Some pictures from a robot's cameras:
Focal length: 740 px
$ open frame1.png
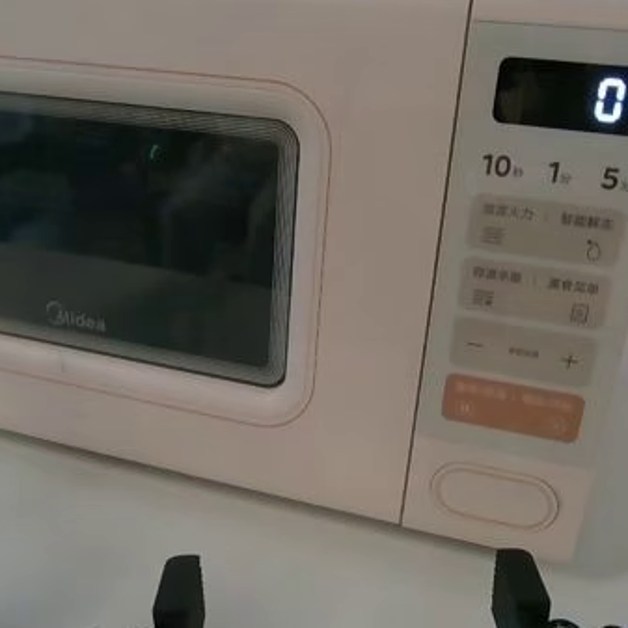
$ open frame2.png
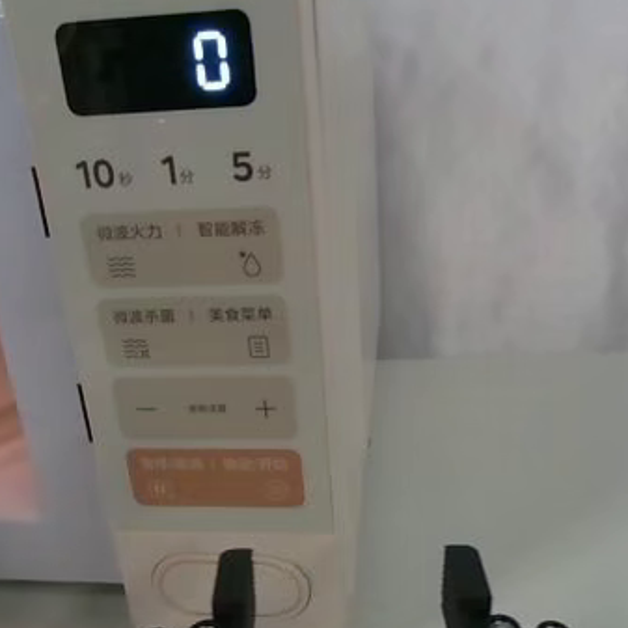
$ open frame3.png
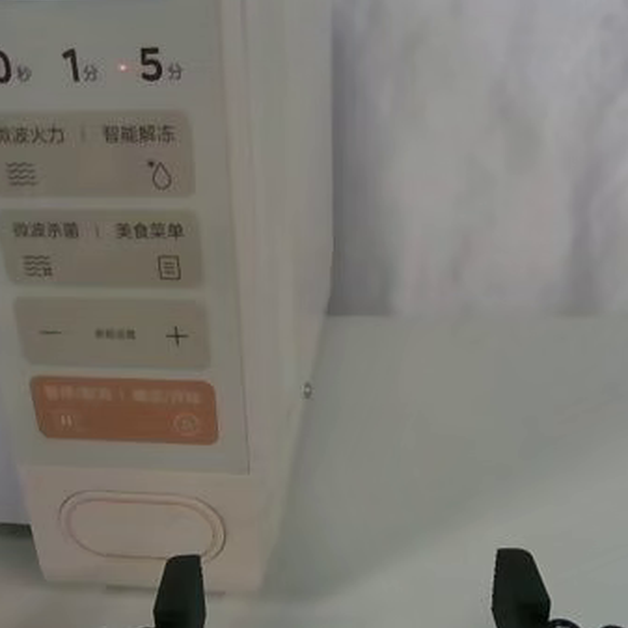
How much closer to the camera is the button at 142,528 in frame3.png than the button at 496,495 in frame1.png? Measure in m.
0.086 m.
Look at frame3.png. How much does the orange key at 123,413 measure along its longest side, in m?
Approx. 0.057 m.
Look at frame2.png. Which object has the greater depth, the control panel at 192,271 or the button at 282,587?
The button.
